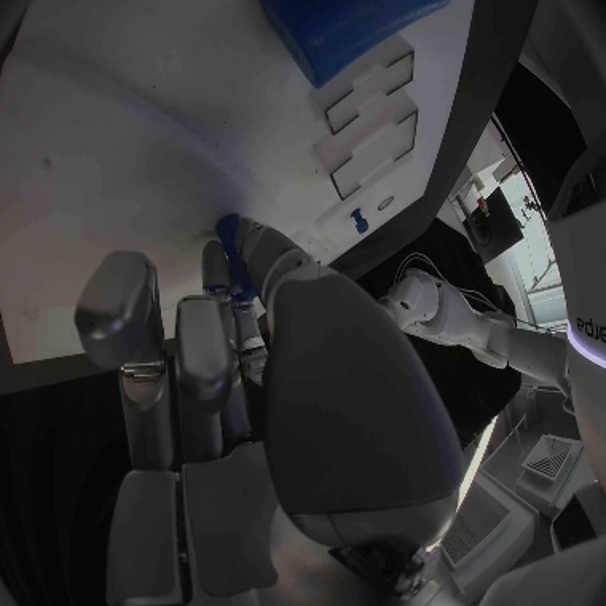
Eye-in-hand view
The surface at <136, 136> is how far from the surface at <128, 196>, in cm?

~2.3cm

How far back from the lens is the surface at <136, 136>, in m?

~0.052m

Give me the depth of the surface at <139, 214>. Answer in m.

~0.077m

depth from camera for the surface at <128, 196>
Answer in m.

~0.066m

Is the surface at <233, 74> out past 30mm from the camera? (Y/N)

Y

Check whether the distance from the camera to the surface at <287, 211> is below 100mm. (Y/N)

N

